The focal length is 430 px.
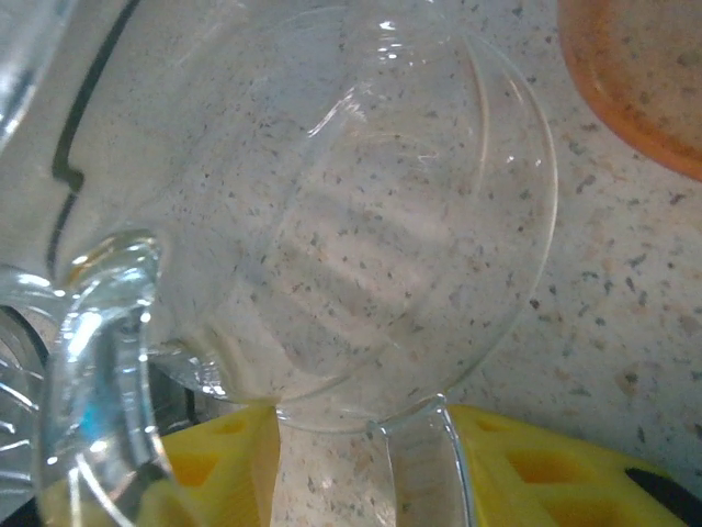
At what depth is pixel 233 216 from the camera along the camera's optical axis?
162mm

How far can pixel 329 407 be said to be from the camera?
0.397 feet

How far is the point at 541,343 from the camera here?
9.3 cm

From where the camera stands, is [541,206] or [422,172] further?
[422,172]

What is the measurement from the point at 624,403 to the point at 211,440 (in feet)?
0.253

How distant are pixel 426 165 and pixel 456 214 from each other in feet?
0.063

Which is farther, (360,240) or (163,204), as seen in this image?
(163,204)

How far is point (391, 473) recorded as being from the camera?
0.105 meters

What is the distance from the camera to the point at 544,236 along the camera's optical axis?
9.8cm

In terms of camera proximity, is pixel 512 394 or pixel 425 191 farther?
pixel 425 191

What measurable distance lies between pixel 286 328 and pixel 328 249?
2.9cm

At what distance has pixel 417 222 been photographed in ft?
0.392

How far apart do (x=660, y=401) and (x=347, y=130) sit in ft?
0.373

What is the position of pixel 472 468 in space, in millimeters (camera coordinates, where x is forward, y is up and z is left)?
(71, -33, -20)

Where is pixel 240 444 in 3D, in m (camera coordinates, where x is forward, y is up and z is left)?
(0.072, -0.030, 0.019)

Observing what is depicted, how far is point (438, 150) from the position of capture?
0.398 ft

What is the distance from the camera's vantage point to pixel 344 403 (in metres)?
0.118

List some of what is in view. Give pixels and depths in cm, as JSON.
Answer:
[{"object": "dripper", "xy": [373, 220], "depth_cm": 12.9}]
